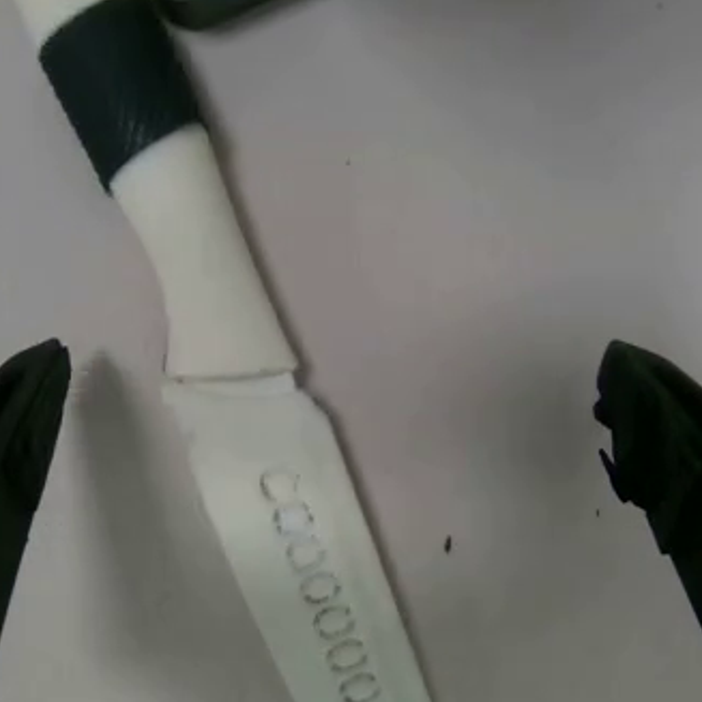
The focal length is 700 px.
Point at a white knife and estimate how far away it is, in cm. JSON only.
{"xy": [267, 464], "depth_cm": 12.7}
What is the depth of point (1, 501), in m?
0.090
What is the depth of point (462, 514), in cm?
13.2
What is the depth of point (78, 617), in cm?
13.9
